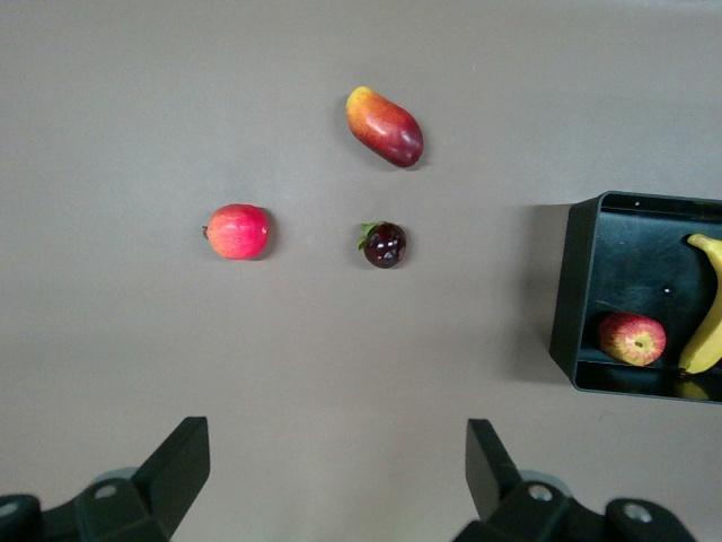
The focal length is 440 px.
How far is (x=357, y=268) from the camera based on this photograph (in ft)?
2.055

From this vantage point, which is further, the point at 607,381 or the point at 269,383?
the point at 269,383

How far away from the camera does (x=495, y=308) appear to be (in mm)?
625

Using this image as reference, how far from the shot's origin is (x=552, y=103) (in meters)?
0.588

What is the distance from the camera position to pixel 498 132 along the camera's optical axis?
1.953ft

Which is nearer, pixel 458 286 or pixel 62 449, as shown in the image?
pixel 458 286

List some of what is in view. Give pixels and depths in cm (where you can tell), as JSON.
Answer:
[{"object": "box", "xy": [575, 283], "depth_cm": 55.4}, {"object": "apple", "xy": [632, 340], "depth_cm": 55.8}, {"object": "banana", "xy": [710, 317]}]

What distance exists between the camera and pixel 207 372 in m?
0.656

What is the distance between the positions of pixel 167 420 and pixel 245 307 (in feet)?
0.720

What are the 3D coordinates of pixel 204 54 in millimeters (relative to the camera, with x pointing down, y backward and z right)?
(-305, -599, -221)

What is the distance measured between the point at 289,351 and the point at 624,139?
1.819 feet

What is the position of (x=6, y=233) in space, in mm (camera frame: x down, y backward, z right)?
(-63, -640, -529)

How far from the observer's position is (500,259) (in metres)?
0.616

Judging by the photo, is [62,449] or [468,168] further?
[62,449]

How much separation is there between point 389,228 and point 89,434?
0.565 meters

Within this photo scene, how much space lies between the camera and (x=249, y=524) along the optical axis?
684 mm

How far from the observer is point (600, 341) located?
1.948 feet

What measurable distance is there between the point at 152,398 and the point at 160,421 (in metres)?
0.039
